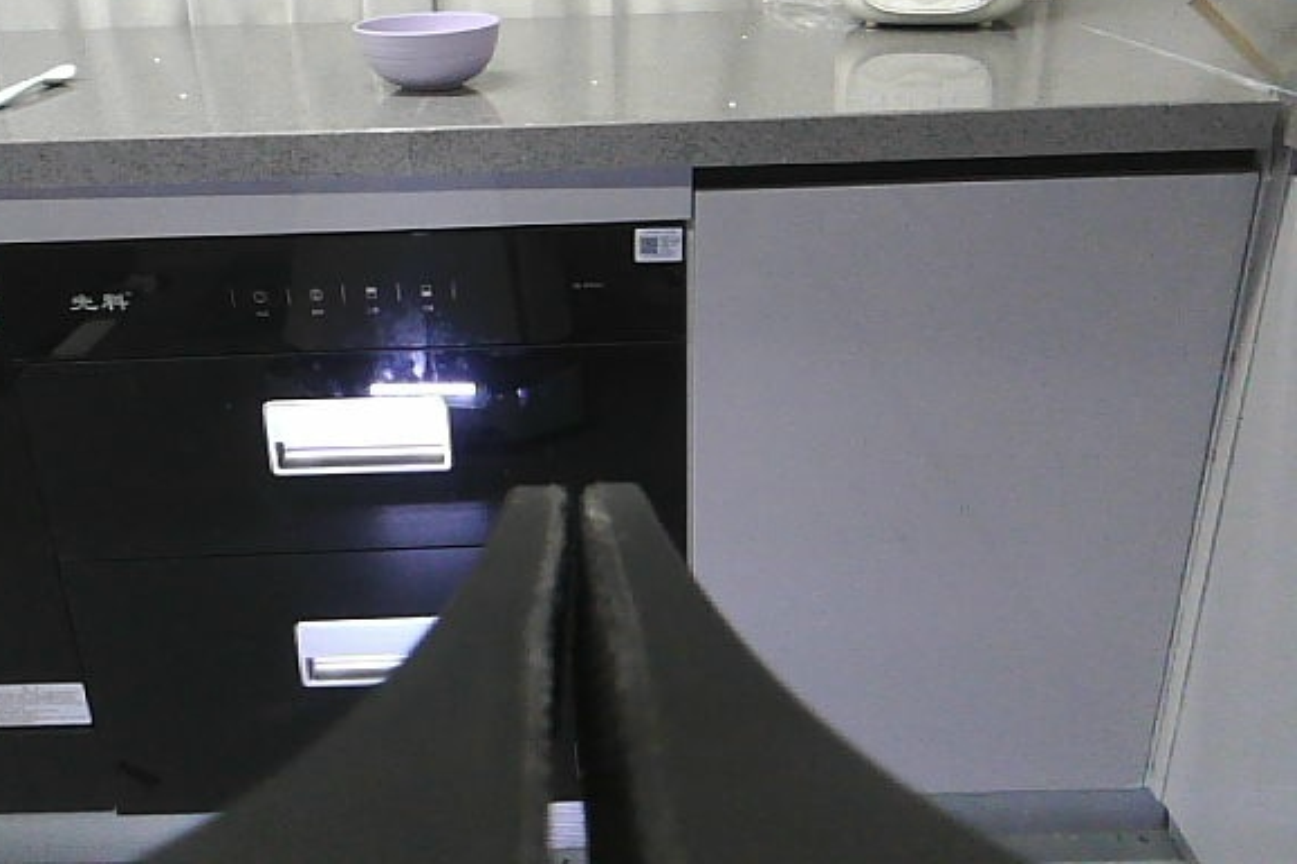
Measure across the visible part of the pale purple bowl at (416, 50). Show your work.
Actual span ≈ 11.5 cm
Edges: (362, 50), (492, 50)
Apparent span = 492 - 362 = 130 px
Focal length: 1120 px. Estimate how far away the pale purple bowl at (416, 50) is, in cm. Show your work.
Distance from the camera = focal length * actual span / apparent span = 1120 * 11.5 / 130 = 99.1 cm
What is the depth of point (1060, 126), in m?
0.88
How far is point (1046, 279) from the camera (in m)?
0.94
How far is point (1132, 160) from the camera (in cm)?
90.3
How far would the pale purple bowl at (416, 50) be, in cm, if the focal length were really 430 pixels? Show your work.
Distance from the camera = focal length * actual span / apparent span = 430 * 11.5 / 130 = 38.0 cm
